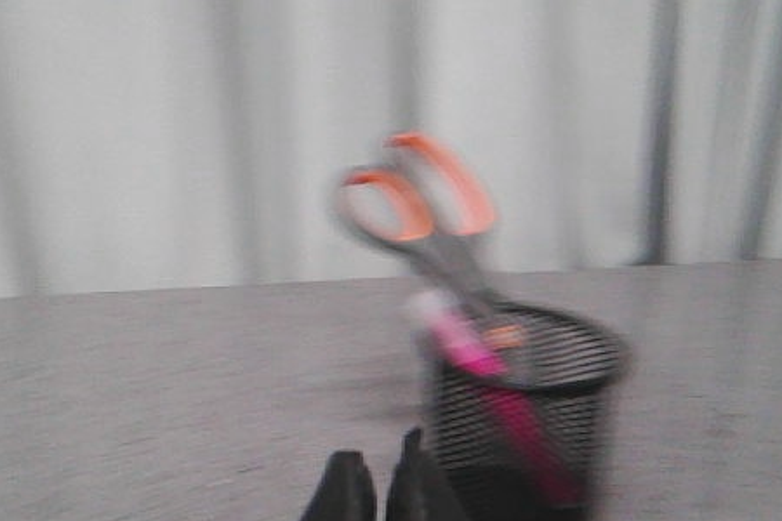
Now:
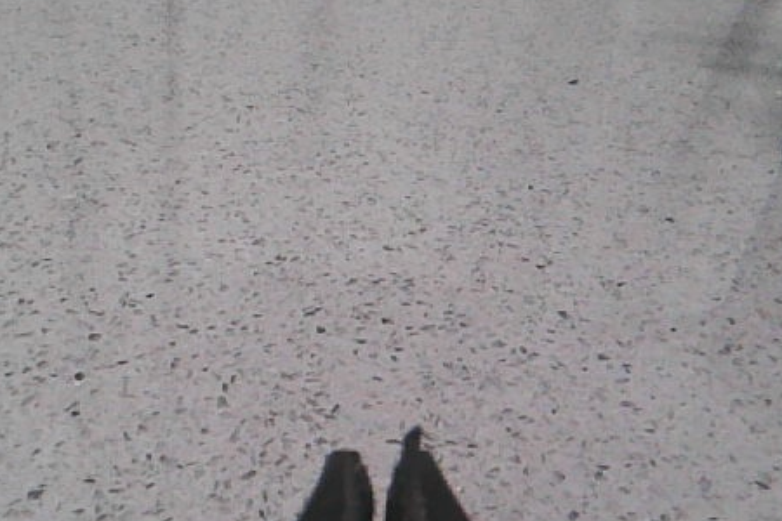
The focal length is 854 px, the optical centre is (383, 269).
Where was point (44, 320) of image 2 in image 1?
out of view
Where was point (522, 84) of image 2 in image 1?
[204, 483]
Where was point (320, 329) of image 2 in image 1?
out of view
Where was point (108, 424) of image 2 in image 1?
out of view
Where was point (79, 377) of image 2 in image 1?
out of view
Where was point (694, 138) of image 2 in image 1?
hidden
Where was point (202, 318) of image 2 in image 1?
out of view
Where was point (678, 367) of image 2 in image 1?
out of view
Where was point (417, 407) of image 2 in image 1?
out of view
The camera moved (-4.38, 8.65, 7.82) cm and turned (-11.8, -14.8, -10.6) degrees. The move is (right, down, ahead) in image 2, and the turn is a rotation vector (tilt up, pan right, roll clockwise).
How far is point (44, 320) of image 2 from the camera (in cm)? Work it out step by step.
Same point in image 1: out of view, so can't triangulate
Depth by eye ≈ 20.9 cm
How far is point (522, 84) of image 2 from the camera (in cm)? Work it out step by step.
Same point in image 1: (204, 483)
Lens distortion: small
With the camera's turn undone = (204, 483) rotated by (11.8, 14.8, 10.6) degrees = (410, 285)
Shift in y = 285 - 84 = 201 px
Pixels from centre = 285 - 269 = 16 px
Depth = (focal length · move down - pixels from centre · move ahead) / shift = (854 · 8.65 - 16 · 7.82) / 201 = (7387.1 - 125.12) / 201 = 7261.98 / 201 = 36.1 cm
